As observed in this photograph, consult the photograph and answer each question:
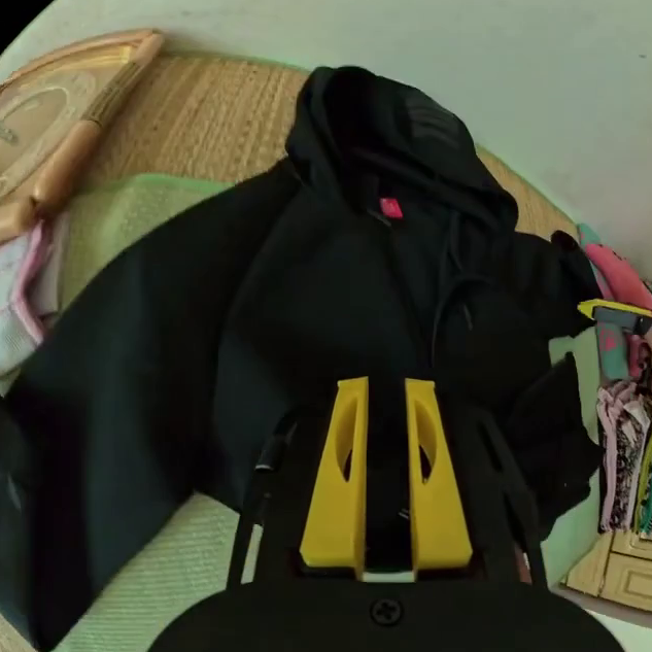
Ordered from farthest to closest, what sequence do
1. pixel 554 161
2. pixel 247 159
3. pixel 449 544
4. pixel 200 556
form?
pixel 554 161 → pixel 247 159 → pixel 200 556 → pixel 449 544

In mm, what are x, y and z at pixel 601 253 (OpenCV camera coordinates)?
(648, -226, 497)

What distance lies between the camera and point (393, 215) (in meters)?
0.30

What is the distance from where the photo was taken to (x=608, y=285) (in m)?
0.49

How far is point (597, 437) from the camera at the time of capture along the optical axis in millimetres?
435

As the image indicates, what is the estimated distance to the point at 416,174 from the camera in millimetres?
297

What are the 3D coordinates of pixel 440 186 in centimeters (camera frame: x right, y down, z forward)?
(12.2, -16.7, 30.4)

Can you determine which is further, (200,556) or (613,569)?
(613,569)

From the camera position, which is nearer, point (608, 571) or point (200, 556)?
point (200, 556)

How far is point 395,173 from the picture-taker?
295mm

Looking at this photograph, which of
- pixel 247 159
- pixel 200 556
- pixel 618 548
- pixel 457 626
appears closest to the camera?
pixel 457 626

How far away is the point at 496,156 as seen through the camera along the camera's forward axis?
455 millimetres

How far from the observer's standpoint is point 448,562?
46mm

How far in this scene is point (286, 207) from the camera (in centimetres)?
26.1

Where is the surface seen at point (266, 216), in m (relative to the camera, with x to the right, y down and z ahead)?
(-0.054, -0.096, 0.252)

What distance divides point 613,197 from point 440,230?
1.910ft

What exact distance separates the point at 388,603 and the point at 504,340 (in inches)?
14.31

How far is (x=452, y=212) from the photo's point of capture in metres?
0.32

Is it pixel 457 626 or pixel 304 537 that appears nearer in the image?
pixel 457 626

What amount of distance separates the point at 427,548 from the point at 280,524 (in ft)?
0.12

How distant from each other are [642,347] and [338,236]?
0.71 meters

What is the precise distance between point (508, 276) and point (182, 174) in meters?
0.41

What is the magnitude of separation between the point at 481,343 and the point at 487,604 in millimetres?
323
